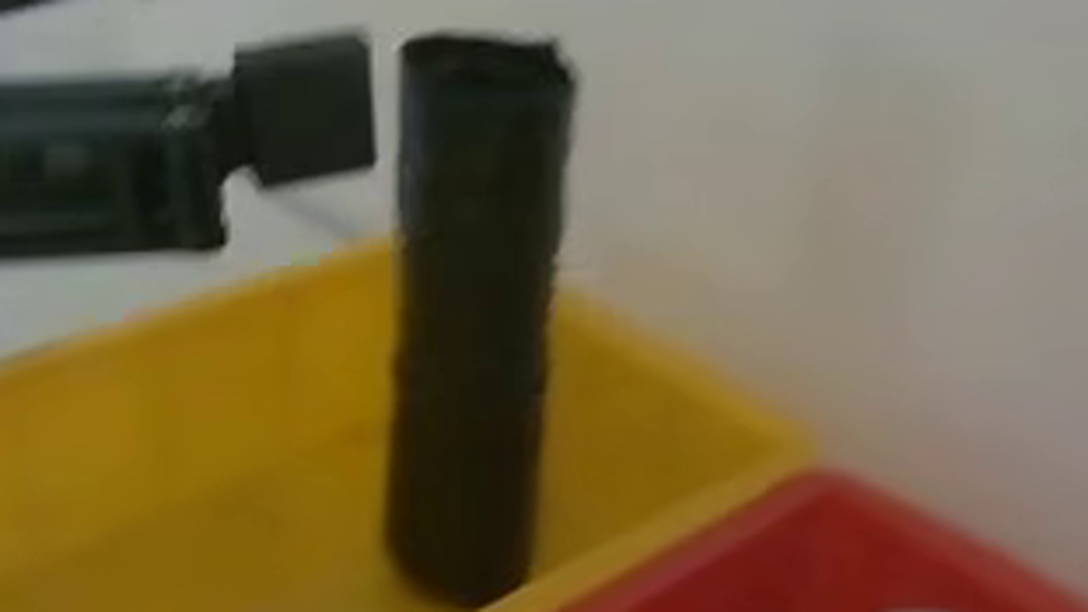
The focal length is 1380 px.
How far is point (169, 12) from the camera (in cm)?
63.7
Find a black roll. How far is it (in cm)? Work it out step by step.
Pixel: (477, 319)
Edge pixels: (395, 319), (545, 324)
Span in the image = √((545 - 395)² + (324 - 319)²) = 150 px
Actual span ≈ 3.9 cm
Depth = focal length · actual span / span in the image = 1380 · 3.9 / 150 = 35.9 cm
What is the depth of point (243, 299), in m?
0.416
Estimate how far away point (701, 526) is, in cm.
35.5
